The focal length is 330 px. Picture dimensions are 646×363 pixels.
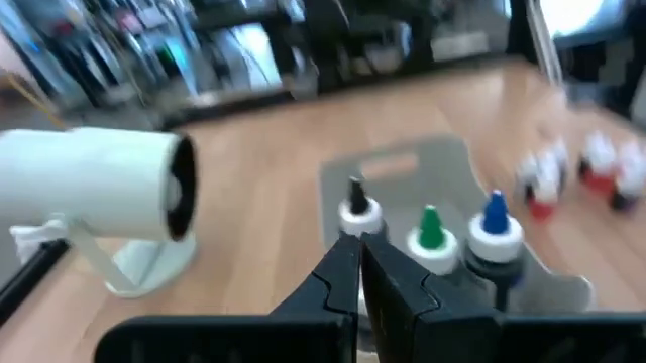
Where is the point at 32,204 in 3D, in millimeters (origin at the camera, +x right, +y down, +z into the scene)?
(-242, 16, 267)

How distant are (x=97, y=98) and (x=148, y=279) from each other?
4728 millimetres

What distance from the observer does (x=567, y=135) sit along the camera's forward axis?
0.40 meters

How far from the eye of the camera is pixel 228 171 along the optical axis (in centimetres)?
51.2

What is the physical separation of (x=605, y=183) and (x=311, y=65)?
1.705ft

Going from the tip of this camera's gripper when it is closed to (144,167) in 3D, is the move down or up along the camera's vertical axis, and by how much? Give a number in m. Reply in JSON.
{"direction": "up", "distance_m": 0.033}

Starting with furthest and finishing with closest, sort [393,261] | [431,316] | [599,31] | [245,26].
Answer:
1. [245,26]
2. [599,31]
3. [393,261]
4. [431,316]

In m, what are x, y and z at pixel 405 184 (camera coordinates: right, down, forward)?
(0.084, -0.001, 0.346)

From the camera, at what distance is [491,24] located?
26.09 inches

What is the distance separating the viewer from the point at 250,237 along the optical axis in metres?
0.38

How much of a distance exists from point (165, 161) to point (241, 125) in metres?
0.39

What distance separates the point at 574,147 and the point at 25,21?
529.1 cm

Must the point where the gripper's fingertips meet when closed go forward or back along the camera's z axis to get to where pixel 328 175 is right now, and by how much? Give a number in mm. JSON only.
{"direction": "forward", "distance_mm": 213}

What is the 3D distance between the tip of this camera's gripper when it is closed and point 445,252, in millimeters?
93

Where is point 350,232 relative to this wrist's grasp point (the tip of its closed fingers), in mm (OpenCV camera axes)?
(7, 13, 110)

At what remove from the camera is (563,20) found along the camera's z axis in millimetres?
661

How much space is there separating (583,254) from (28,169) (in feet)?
1.52

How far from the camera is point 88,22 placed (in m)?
3.76

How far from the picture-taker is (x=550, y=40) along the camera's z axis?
1.793ft

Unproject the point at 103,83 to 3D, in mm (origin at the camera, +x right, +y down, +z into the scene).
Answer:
(-2762, -1263, 4025)

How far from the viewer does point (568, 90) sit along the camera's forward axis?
49.2cm

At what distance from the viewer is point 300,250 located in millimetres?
342

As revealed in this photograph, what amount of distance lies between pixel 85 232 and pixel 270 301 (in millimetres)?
171

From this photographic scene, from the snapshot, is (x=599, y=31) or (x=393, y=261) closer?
(x=393, y=261)

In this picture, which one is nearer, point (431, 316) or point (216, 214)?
point (431, 316)

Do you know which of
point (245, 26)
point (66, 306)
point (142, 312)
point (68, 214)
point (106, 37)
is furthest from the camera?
point (106, 37)

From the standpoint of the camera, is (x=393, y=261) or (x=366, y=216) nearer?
(x=393, y=261)
